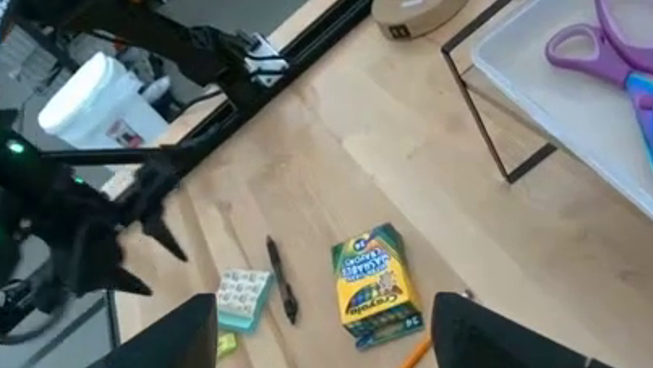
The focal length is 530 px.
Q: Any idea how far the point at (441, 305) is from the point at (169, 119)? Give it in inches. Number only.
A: 116.1
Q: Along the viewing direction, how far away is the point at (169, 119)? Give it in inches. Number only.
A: 113.6
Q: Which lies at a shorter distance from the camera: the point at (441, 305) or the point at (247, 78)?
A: point at (441, 305)
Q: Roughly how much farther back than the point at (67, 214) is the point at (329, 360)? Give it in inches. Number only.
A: 4.1
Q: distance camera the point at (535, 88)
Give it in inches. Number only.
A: 15.4
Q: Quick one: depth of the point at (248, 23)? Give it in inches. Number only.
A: 123.2
